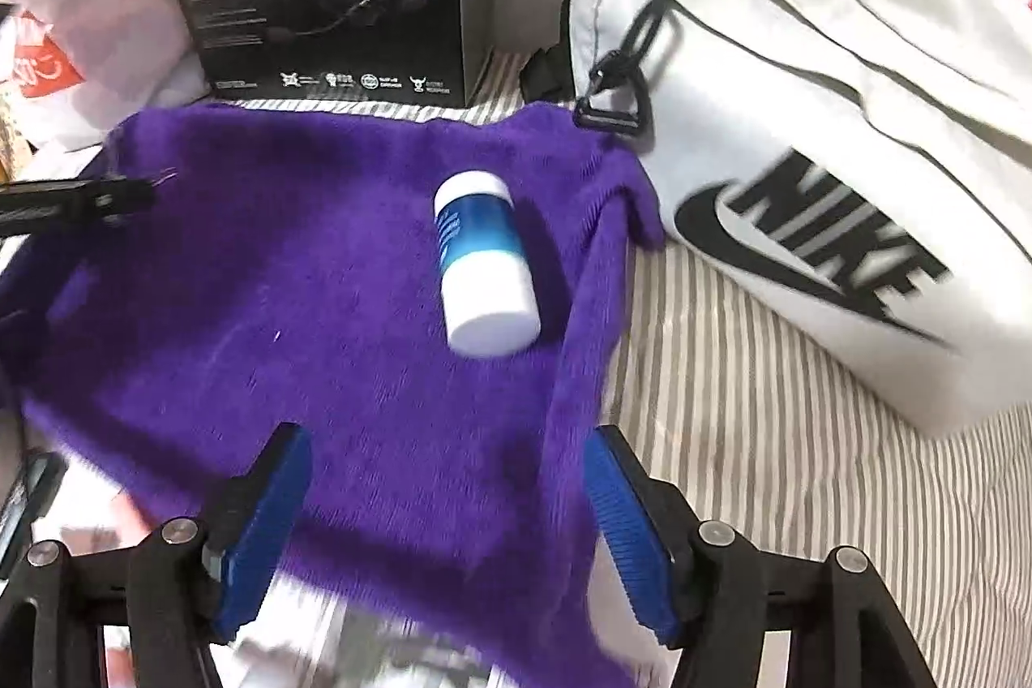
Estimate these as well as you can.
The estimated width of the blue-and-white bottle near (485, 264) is 35 millimeters.
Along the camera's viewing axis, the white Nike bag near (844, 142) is 131 millimeters out.
